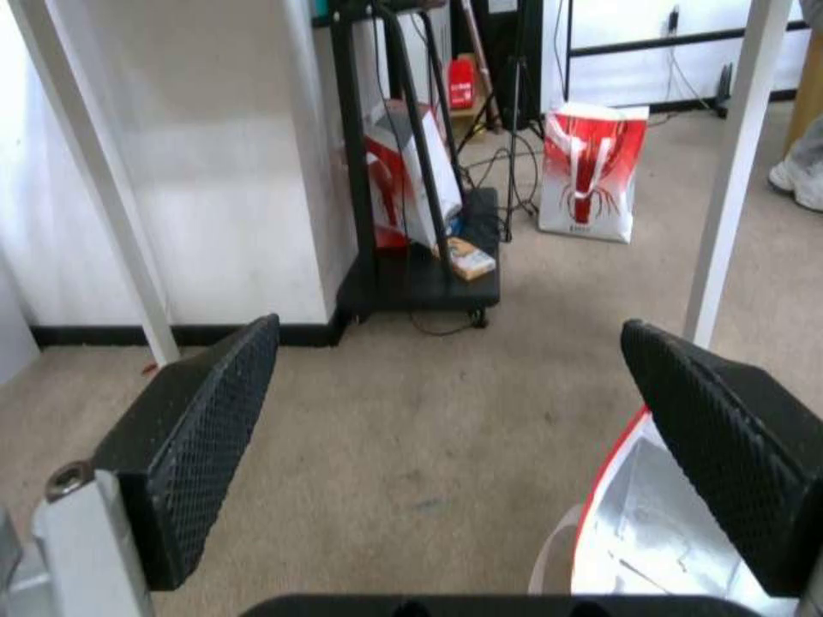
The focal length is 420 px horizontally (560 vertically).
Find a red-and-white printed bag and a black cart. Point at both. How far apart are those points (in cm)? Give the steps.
Red-and-white printed bag: pixel (595, 172), depth ≈ 123.8 cm
Black cart: pixel (412, 283), depth ≈ 107.8 cm
Offset in the image plane ≈ 60.4 cm
Depth offset = 123.8 − 107.8 = 16.0 cm
Total distance = √(offset in the image plane² + depth offset²) = √(60.4² + 16.0²) = 62.5 cm
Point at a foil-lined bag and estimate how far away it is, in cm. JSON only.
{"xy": [651, 522], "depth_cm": 37.2}
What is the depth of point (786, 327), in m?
0.91
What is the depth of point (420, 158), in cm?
95.9
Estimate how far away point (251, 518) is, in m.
0.69
